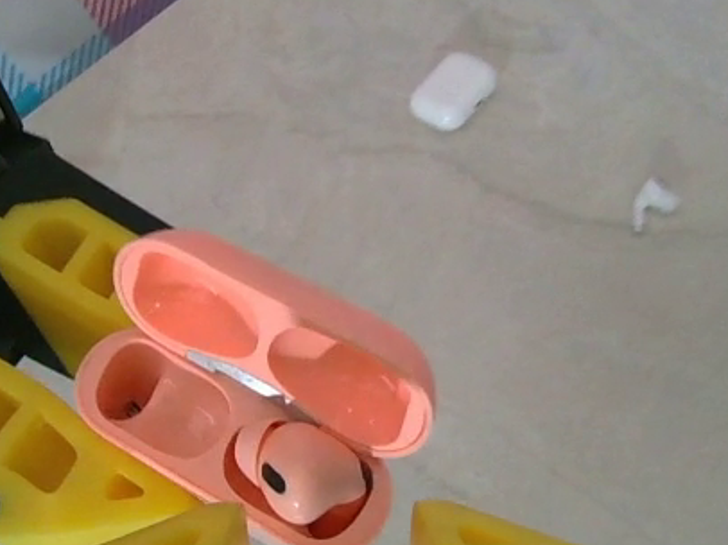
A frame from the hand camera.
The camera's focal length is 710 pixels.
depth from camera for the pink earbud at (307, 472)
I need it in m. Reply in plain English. In camera coordinates, the pink earbud at (307, 472) has a depth of 0.108 m.
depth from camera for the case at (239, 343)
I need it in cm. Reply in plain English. Seen from the camera, the case at (239, 343) lies at a depth of 12.1 cm.
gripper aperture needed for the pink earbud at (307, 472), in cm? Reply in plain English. In reality, the pink earbud at (307, 472) is 1.5 cm wide.
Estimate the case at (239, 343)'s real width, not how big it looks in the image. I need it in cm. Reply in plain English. A grasp on the case at (239, 343) requires a jaw opening of about 5.3 cm.
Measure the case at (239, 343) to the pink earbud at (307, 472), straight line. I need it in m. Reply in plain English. The case at (239, 343) and the pink earbud at (307, 472) are 0.026 m apart.
